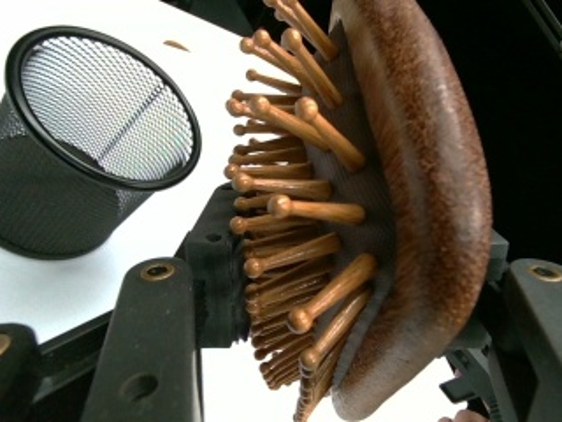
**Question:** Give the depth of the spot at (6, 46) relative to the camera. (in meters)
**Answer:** ~0.271 m.

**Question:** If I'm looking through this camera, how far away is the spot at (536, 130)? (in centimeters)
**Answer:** ~102.6 cm.

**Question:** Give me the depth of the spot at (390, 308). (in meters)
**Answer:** ~0.065 m.

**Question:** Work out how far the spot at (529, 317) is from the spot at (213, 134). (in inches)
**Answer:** ~13.9 in.

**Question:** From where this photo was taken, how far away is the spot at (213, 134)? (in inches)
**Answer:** ~15.1 in.

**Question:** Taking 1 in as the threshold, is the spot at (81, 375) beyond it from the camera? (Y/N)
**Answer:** Y.

